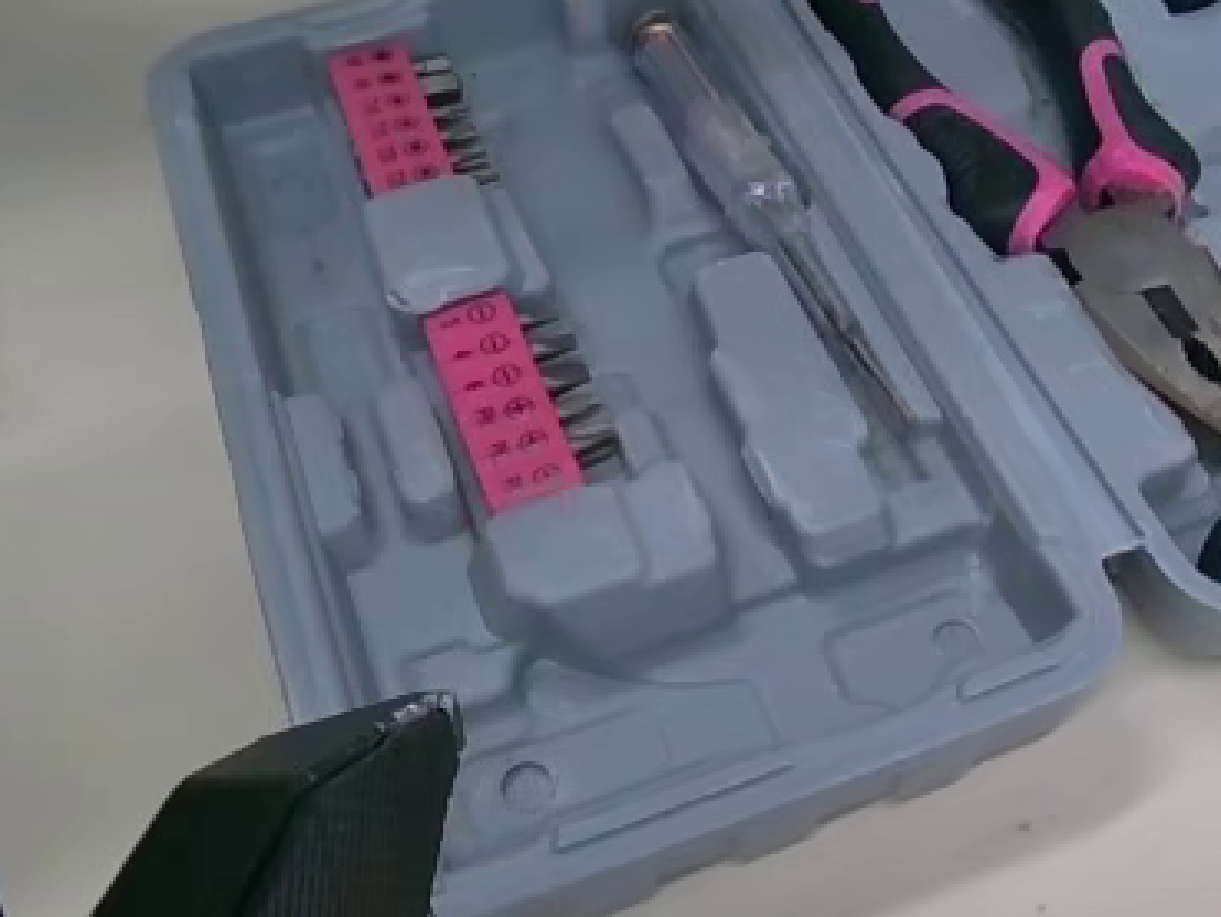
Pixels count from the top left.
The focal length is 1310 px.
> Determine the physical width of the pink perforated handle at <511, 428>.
About 0.6 in, judging by the image.
